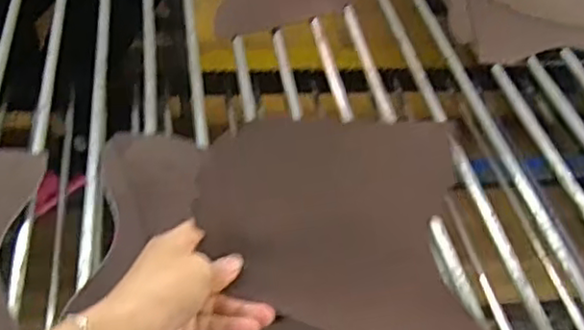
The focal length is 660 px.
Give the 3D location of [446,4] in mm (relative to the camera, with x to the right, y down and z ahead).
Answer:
(226, -236, 970)

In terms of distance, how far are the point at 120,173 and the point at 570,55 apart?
62.7cm

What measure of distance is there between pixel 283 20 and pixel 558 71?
376 millimetres

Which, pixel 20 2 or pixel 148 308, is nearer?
pixel 148 308

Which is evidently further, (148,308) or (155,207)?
(155,207)

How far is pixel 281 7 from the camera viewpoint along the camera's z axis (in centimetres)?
93.2

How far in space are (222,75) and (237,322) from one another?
0.436m

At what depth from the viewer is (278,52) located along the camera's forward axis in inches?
33.73

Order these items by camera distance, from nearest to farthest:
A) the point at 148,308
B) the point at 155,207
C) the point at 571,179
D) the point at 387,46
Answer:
the point at 148,308, the point at 155,207, the point at 571,179, the point at 387,46

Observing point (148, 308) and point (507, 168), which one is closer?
point (148, 308)

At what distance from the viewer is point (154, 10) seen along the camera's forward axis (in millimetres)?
894

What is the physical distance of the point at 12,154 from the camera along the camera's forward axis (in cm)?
67.8

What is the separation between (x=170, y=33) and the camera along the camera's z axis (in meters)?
0.861

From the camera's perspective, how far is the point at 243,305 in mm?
446

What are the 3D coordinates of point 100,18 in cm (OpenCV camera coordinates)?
(-25.5, -19.4, 86.4)

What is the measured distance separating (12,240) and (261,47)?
40.9 centimetres

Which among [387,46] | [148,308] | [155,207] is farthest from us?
[387,46]

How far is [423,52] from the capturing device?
0.903 meters

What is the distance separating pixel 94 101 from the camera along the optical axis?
747 millimetres

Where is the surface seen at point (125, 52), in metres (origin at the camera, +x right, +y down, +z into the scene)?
(-0.210, -0.142, 0.821)

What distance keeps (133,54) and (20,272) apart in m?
0.343

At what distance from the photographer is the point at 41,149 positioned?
68.8cm

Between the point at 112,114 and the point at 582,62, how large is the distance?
2.061ft
